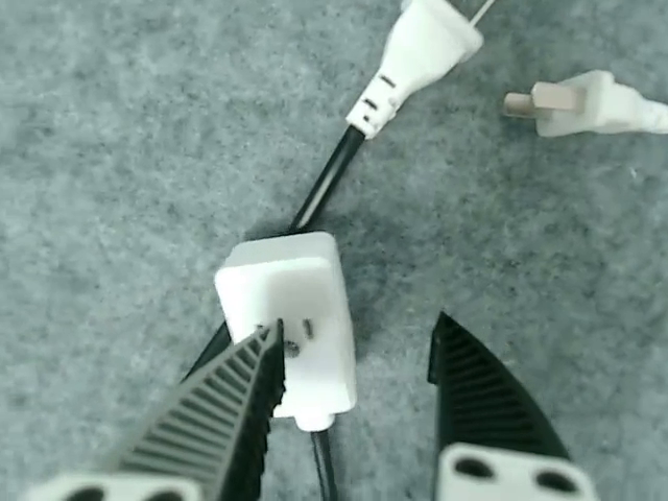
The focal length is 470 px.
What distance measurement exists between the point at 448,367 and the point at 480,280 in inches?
2.19

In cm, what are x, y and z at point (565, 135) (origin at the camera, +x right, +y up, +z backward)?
(7.0, 3.5, -14.2)

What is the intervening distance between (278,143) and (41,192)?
6.6 centimetres

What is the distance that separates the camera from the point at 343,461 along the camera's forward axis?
0.513ft

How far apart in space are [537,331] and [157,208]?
0.124 metres

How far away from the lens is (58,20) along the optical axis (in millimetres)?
122

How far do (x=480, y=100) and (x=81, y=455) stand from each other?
0.529 feet

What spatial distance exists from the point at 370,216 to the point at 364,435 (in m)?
0.072

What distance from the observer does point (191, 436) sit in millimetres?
83

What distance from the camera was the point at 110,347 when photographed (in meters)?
0.140

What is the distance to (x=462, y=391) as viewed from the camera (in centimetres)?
9.3

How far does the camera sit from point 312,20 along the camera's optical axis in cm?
12.8

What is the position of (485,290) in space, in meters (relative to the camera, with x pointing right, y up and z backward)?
(0.049, -0.013, -0.149)

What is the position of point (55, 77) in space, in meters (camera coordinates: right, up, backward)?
(-0.073, 0.046, -0.125)

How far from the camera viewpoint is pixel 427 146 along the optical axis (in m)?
0.138

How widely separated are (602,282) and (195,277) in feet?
0.421

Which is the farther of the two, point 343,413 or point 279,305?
point 343,413

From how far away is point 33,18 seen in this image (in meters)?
0.121

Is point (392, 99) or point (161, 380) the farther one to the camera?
point (161, 380)

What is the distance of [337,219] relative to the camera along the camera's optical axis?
14.0 cm
